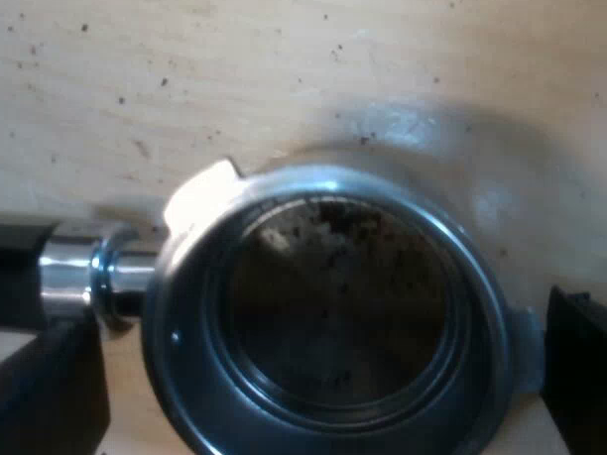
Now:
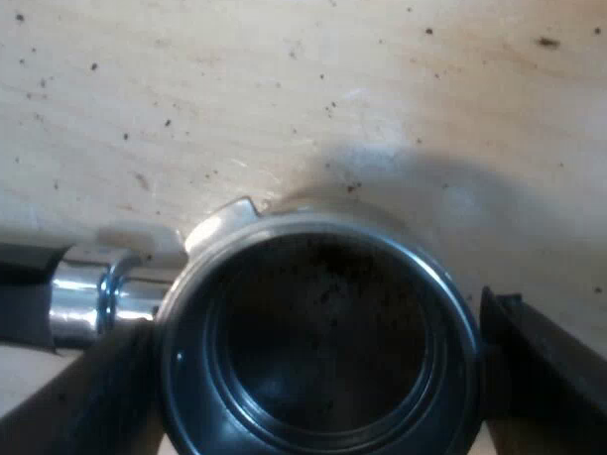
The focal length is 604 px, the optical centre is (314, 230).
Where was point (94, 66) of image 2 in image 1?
[85, 27]
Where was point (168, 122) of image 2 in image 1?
[164, 81]
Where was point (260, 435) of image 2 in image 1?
[273, 412]
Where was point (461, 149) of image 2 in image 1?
[484, 86]
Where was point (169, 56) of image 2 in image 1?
[161, 9]
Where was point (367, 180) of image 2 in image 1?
[381, 129]
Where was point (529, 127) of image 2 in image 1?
[559, 55]
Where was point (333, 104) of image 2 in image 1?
[340, 47]
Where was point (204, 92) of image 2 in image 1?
[201, 46]
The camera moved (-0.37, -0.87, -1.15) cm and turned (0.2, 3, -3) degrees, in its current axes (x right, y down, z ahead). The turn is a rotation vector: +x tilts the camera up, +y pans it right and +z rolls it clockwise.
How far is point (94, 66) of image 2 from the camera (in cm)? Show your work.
Same point in image 1: (85, 27)
Lens distortion: small
With the camera's turn undone = (85, 27) rotated by (-0.2, -3, 3) degrees = (60, 12)
Parallax in y = 12 - 66 = -54 px
Pixels from centre = 12 - 230 = -218 px
Depth = (focal length * move down - pixels from centre * move ahead) / parallax = (604 * (-0.87) - (-218) * (-1.15)) / (-54) = (-525.48 - 250.7) / (-54) = -776.18 / (-54) = 14.4 cm
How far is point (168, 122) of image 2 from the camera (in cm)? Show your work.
Same point in image 1: (164, 81)
Lens distortion: small
With the camera's turn undone = (164, 81) rotated by (-0.2, -3, 3) degrees = (138, 73)
Parallax in y = 73 - 122 = -49 px
Pixels from centre = 73 - 230 = -157 px
Depth = (focal length * move down - pixels from centre * move ahead) / parallax = (604 * (-0.87) - (-157) * (-1.15)) / (-49) = (-525.48 - 180.55) / (-49) = -706.03 / (-49) = 14.4 cm
